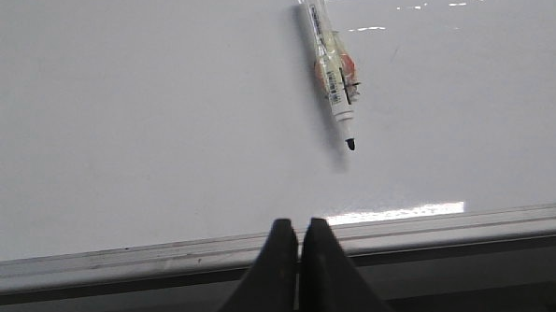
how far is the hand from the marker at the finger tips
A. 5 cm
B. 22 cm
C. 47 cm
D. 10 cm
B

